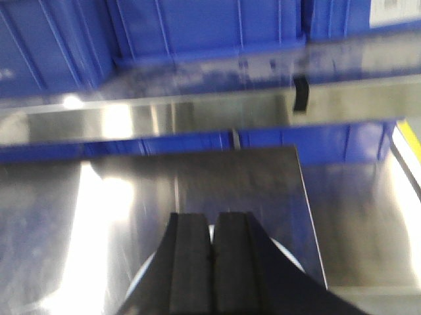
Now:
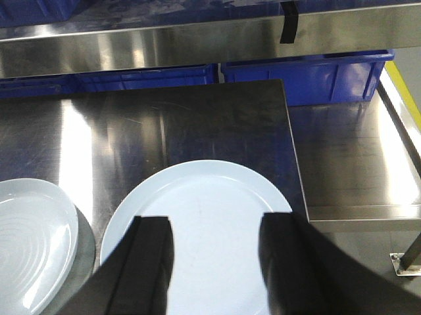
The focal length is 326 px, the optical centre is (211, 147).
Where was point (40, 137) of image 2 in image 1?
[61, 199]
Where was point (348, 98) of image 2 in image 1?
[362, 157]
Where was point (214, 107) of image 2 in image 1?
[229, 172]
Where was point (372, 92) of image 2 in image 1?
[386, 153]
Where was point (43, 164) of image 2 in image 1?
[62, 227]
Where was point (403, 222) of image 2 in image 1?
out of view
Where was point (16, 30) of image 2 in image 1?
[50, 97]
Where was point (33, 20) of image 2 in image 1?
[66, 87]
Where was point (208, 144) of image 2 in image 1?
[224, 209]
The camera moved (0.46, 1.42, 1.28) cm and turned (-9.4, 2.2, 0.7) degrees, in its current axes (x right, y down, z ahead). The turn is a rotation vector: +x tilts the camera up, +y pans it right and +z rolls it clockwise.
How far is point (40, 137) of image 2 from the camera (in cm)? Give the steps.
In image 1: (61, 199)
Lens distortion: small
Corrected for the turn = (61, 199) rotated by (9.4, -2.2, -0.7) degrees = (48, 147)
Disparity in y = 147 − 137 = 10 px
Pixels from centre = 147 − 147 = 0 px
Depth = (focal length × move down − pixels from centre × move ahead) / disparity = (326 × 1.42 − 0 × 1.28) / 10 = (462.92 − 0) / 10 = 462.92 / 10 = 46.3 cm
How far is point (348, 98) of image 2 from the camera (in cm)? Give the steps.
In image 1: (362, 157)
Lens distortion: small
Corrected for the turn = (362, 157) rotated by (9.4, -2.2, -0.7) degrees = (348, 102)
Disparity in y = 102 − 98 = 4 px, too small to triangulate
Depth ≈ 101.8 cm
